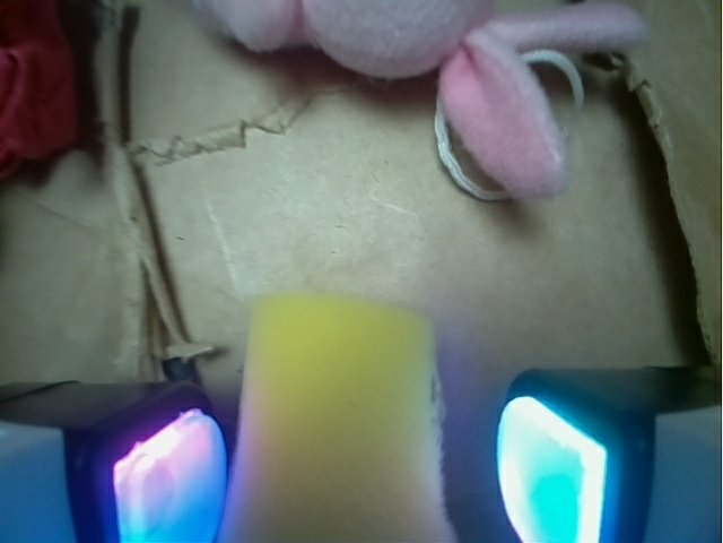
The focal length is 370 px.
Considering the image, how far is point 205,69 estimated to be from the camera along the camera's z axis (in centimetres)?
8.4

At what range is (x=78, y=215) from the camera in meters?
0.084

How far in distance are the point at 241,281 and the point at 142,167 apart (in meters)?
0.035

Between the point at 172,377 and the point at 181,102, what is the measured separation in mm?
62

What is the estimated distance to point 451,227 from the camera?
0.260 feet

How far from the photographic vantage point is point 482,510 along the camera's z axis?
76 millimetres

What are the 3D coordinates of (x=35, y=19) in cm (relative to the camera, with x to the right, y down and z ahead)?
(-6.0, -5.0, 6.2)

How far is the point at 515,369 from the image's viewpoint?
7.7cm

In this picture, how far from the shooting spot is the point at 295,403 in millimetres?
75

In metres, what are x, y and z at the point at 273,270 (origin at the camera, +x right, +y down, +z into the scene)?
(-0.015, -0.001, 0.081)

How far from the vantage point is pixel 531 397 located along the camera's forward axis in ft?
0.204

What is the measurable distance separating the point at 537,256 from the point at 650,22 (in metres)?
0.067

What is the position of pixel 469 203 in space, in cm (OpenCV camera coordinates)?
(2.7, -1.6, 7.9)

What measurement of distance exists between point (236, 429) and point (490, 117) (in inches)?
3.06

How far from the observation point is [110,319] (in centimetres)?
8.2

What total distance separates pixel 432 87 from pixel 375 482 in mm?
84

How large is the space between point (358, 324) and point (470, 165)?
4.0 cm

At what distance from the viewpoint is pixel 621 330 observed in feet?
0.251
